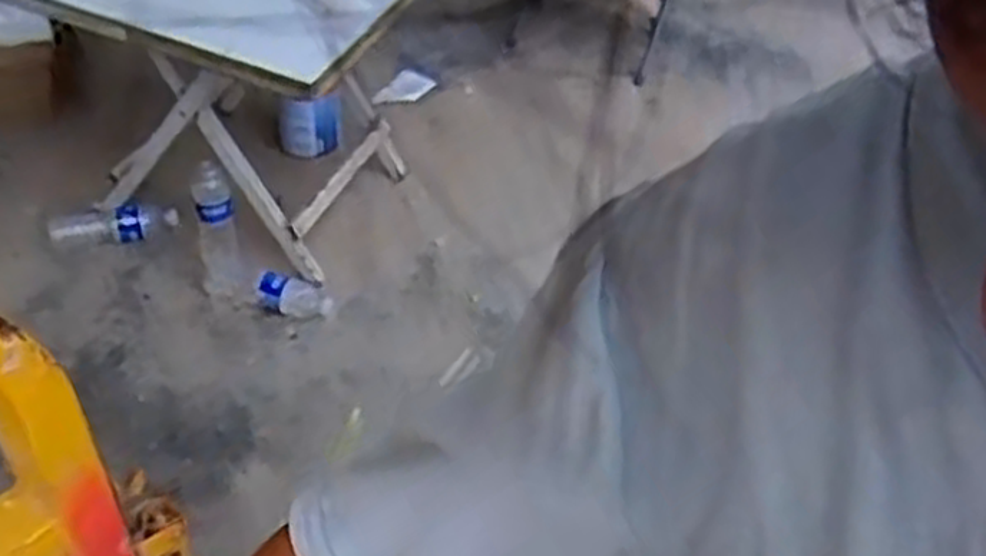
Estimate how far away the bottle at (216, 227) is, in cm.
173.2
